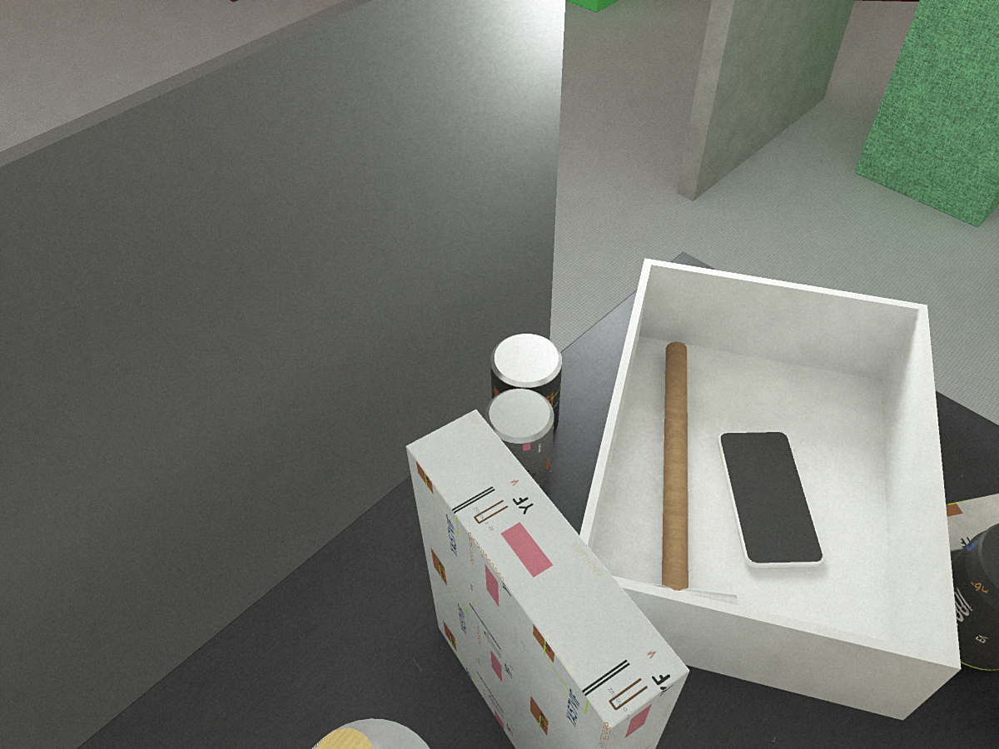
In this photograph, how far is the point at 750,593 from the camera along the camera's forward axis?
0.776 meters

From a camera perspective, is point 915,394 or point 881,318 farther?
point 881,318

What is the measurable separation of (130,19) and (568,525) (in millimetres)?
3370

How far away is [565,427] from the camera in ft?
2.989

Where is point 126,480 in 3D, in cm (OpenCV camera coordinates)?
(-41.6, 11.8, 90.3)

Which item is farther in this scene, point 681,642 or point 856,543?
point 856,543

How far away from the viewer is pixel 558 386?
0.842 metres

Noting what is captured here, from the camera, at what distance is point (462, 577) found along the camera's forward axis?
0.567 meters

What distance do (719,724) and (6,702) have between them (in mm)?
815

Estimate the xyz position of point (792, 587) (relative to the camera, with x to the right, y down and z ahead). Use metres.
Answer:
(0.282, 0.205, 0.779)

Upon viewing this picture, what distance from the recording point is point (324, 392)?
1.081 m

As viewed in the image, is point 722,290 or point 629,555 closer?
point 629,555

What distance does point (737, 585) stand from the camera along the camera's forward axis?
30.76 inches

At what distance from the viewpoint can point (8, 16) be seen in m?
3.179

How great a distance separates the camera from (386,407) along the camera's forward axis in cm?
121.1

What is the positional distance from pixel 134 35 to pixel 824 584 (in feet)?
10.516

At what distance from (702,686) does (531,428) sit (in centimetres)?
27.6
